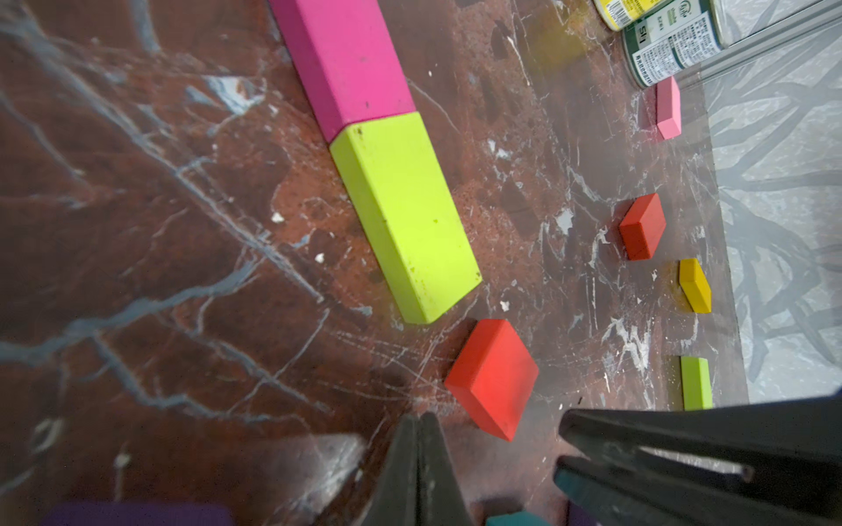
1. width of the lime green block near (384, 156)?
Around 1.2 in, I'd say.
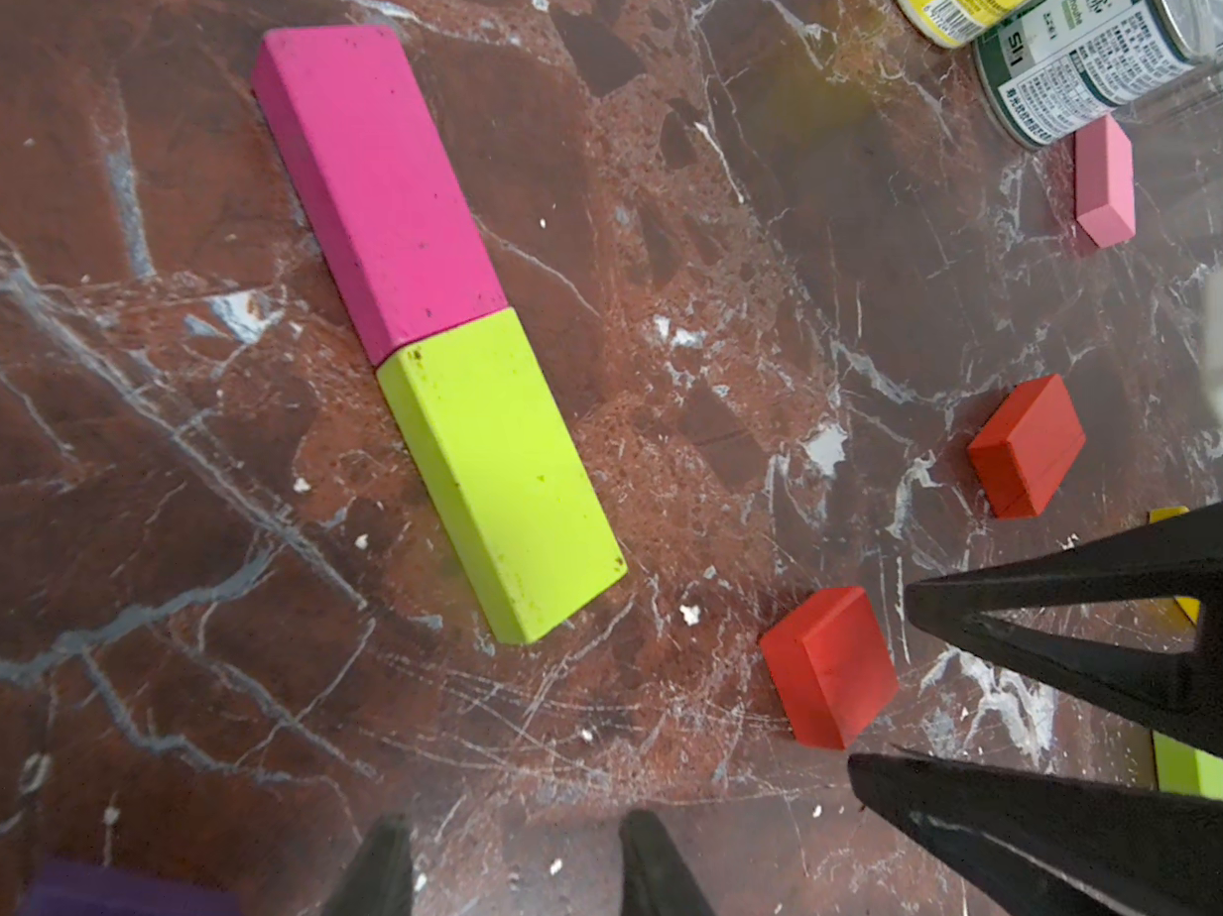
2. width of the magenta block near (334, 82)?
Around 1.2 in, I'd say.
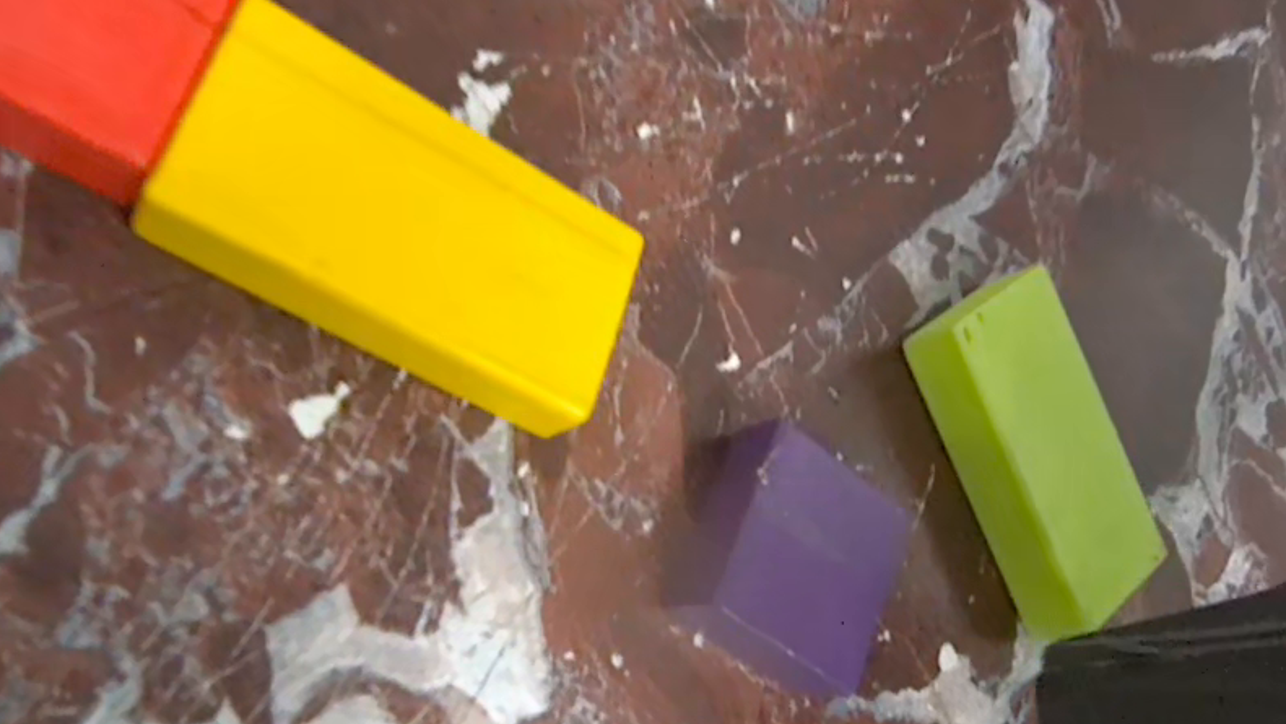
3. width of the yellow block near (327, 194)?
Around 1.2 in, I'd say.
